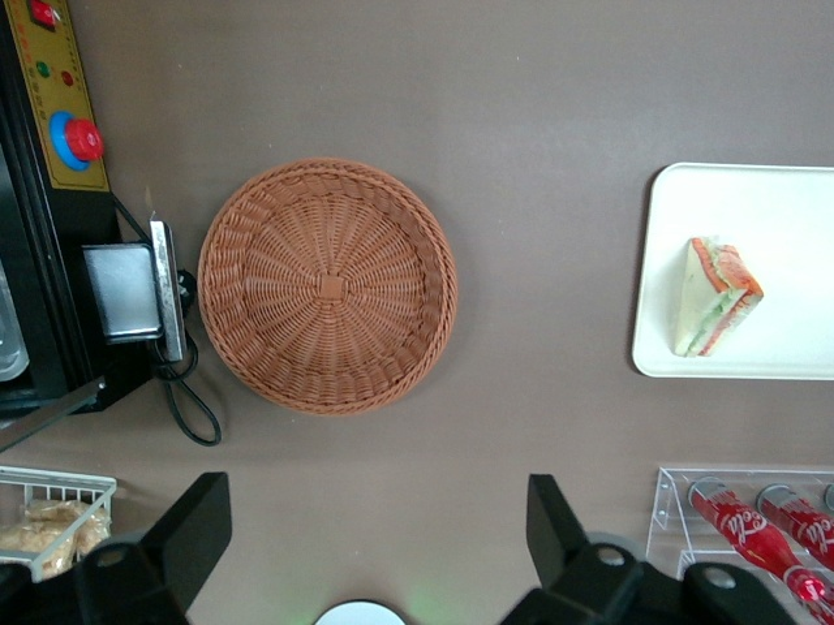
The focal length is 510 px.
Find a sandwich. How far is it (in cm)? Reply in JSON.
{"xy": [722, 293], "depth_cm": 53.1}
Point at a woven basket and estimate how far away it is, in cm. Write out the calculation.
Position in the image: (329, 280)
Edges: (198, 287), (456, 287)
Size in pixels = 456 - 198 = 258 px
Physical size ≈ 29.0 cm
Depth = focal length × physical size / size in pixels = 510 × 29.0 / 258 = 57.3 cm
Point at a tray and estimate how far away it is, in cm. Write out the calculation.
Position in the image: (772, 211)
Edges: (732, 376), (736, 165)
Size in pixels = √((736 - 732)² + (376 - 165)²) = 211 px
Physical size ≈ 26.6 cm
Depth = focal length × physical size / size in pixels = 510 × 26.6 / 211 = 64.3 cm
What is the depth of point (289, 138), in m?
0.584
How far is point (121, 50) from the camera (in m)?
0.560
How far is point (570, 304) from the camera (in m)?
0.634
